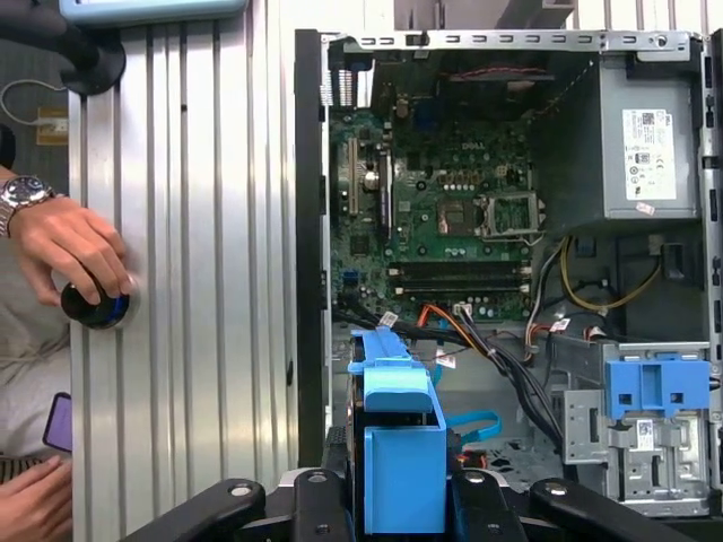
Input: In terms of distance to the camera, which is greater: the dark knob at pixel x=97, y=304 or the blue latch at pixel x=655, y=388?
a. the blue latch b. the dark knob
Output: b
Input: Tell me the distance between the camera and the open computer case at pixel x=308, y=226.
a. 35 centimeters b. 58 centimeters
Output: a
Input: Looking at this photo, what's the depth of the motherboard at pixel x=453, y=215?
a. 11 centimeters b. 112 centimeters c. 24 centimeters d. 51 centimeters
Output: d
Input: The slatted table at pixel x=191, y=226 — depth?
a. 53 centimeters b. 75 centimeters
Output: a
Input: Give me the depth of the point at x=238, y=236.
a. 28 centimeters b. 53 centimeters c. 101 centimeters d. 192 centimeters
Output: b
